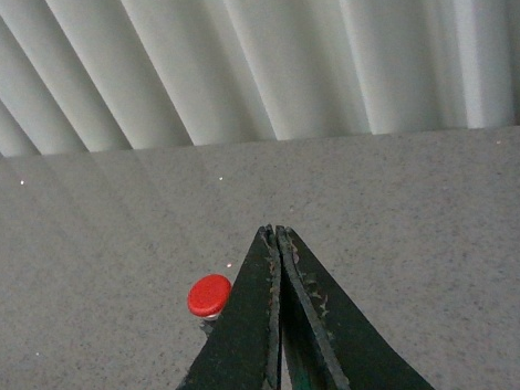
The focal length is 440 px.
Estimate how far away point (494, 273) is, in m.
0.353
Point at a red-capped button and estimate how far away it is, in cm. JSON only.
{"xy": [209, 295], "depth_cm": 33.9}
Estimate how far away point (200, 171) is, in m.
0.639
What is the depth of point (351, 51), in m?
0.558
